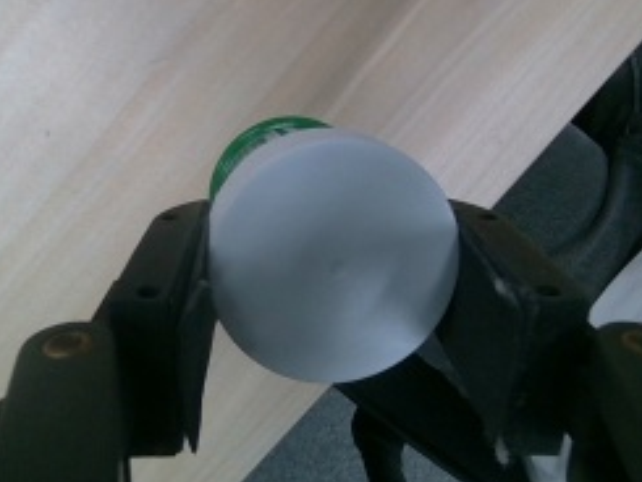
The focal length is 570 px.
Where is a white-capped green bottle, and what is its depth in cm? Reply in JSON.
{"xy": [334, 231], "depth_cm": 8.9}
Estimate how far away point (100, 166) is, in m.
0.219
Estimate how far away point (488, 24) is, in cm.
23.0
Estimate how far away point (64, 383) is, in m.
0.062
